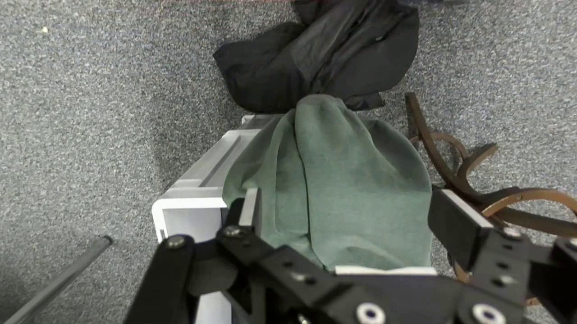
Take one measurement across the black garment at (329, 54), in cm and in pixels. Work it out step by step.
Actual size ≈ 63.9 cm
Edge pixels: (214, 59), (416, 51)
Apparent size = √((416 - 214)² + (59 - 51)²) = 202 px
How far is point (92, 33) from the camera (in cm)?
107.3
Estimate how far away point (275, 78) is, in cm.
90.9
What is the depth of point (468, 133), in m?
1.119
